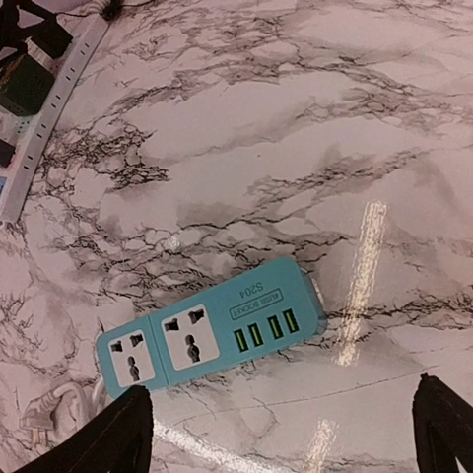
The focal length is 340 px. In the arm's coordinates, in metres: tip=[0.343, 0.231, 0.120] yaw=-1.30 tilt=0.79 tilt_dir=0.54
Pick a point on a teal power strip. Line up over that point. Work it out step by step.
Teal power strip: pixel (263, 310)
Spot straight below the gripper: (327, 369)
Error right in the image ≈ -0.030 m
Error up in the image ≈ 0.036 m
Image right, in the arm's axes = (cos(yaw), sin(yaw)) = (cos(-1.30), sin(-1.30)) = (0.267, -0.964)
Image up, in the arm's axes = (-sin(yaw), cos(yaw)) = (0.964, 0.267)
Move = error right · image right + error up · image up = -0.030 · (0.267, -0.964) + 0.036 · (0.964, 0.267) = (0.027, 0.039) m
Target = tip + move = (0.343, 0.231) + (0.027, 0.039) = (0.370, 0.270) m
Length of the move = √(0.027² + 0.039²) = 0.047 m
Lined up to begin with (within 0.02 m)? 0.047 ≥ 0.02, so no
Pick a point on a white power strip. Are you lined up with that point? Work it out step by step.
White power strip: pixel (7, 186)
Spot straight below the gripper: (327, 369)
Error right in the image ≈ -0.341 m
Error up in the image ≈ 0.168 m
Image right, in the arm's axes = (cos(yaw), sin(yaw)) = (cos(-1.30), sin(-1.30)) = (0.267, -0.964)
Image up, in the arm's axes = (-sin(yaw), cos(yaw)) = (0.964, 0.267)
Move = error right · image right + error up · image up = -0.341 · (0.267, -0.964) + 0.168 · (0.964, 0.267) = (0.071, 0.374) m
Target = tip + move = (0.343, 0.231) + (0.071, 0.374) = (0.414, 0.605) m
Length of the move = √(0.071² + 0.374²) = 0.381 m
Lined up (within 0.02 m)? 0.381 ≥ 0.02, so no
